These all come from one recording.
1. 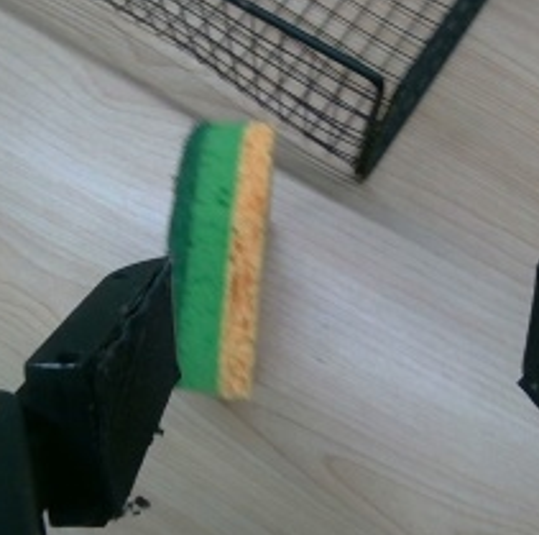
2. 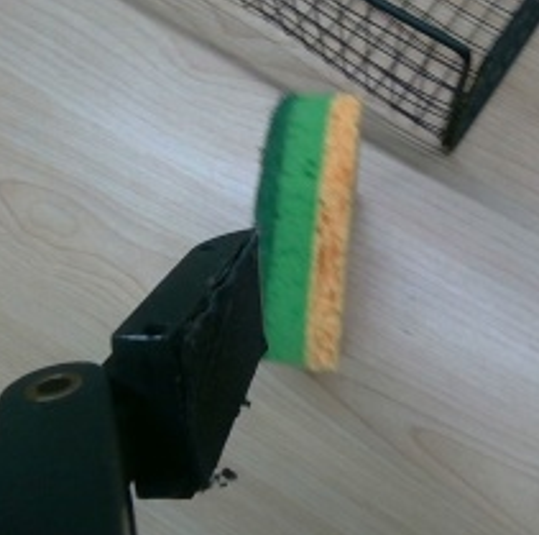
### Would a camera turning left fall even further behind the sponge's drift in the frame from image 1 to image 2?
yes

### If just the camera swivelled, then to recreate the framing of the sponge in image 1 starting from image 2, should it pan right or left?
right

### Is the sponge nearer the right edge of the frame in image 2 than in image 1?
yes

